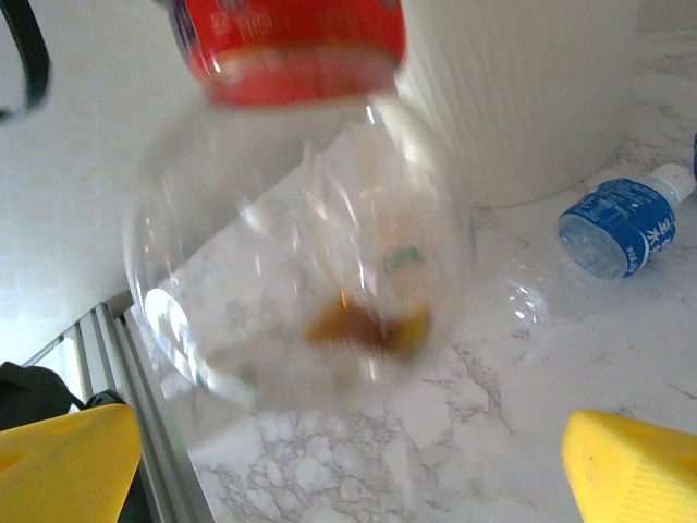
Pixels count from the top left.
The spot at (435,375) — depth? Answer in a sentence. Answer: Its depth is about 13.5 in.
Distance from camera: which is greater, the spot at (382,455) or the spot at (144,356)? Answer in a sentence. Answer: The spot at (144,356) is more distant.
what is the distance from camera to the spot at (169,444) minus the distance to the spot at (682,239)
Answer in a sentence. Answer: It's 3.8 in deeper.
